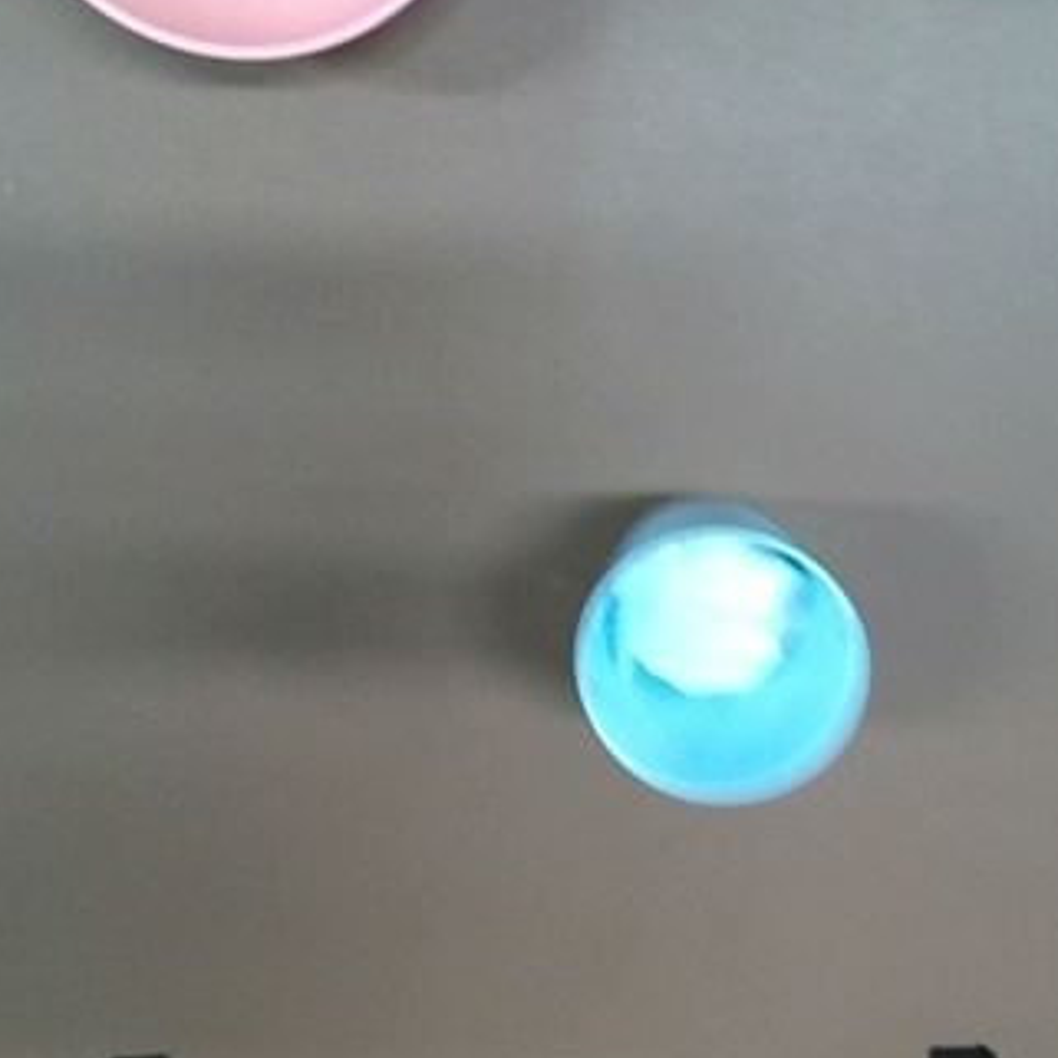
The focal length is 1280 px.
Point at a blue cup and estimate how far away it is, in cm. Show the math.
Position in the image: (723, 670)
Opposite edges: (627, 768), (807, 558)
Size in pixels = sqrt((807 - 627)^2 + (768 - 558)^2) = 277 px
True size: about 8.6 cm
Distance = focal length * true size / size in pixels = 1280 * 8.6 / 277 = 39.7 cm
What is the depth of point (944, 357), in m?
0.398
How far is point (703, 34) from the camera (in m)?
0.369
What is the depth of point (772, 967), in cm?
46.8
